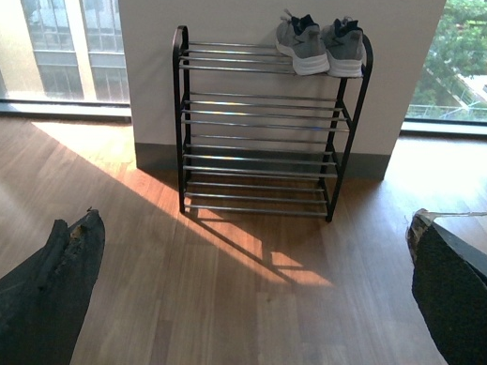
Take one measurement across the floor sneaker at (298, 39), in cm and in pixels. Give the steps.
True size ≈ 15.0 cm
Edges: (291, 14), (308, 74)
Size in pixels = √((308 - 291)² + (74 - 14)²) = 62 px
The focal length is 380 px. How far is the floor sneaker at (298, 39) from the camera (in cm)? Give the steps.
Distance = focal length × true size / size in pixels = 380 × 15.0 / 62 = 91.9 cm
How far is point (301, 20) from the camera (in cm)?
86.7
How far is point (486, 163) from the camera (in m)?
1.338
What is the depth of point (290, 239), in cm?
102.0
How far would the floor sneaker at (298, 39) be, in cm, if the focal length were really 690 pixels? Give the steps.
Distance = focal length × true size / size in pixels = 690 × 15.0 / 62 = 166.9 cm
